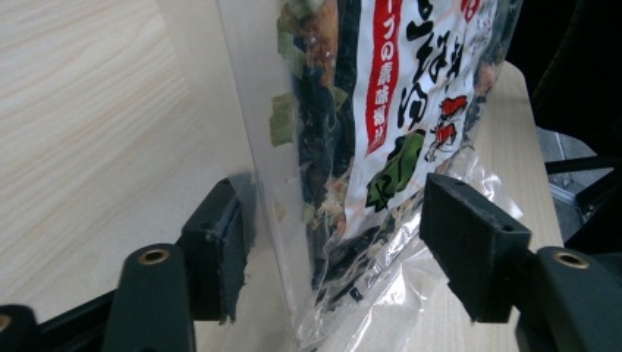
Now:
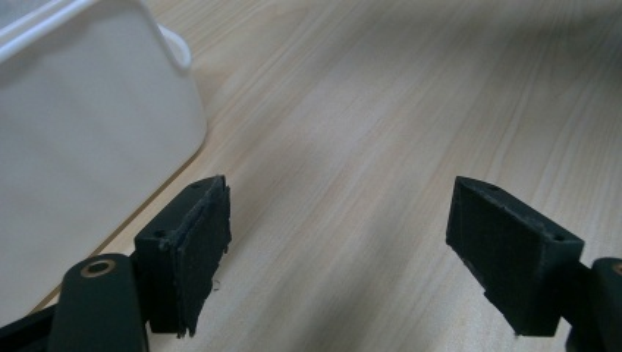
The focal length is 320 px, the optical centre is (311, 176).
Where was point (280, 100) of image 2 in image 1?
out of view
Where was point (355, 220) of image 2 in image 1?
out of view
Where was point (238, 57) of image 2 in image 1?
out of view
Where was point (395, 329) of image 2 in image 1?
out of view
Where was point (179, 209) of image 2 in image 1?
on the gripper
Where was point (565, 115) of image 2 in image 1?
out of view
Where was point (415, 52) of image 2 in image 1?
out of view
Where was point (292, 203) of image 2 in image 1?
out of view
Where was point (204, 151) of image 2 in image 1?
out of view
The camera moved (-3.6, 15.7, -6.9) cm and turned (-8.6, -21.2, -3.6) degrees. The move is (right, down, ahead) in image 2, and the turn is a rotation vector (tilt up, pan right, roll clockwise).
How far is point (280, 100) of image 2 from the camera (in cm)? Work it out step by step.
Match in image 1: out of view, so can't triangulate
Depth by eye ≈ 18.7 cm
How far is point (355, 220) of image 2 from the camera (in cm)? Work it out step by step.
Match in image 1: out of view, so can't triangulate
Depth by eye ≈ 15.2 cm
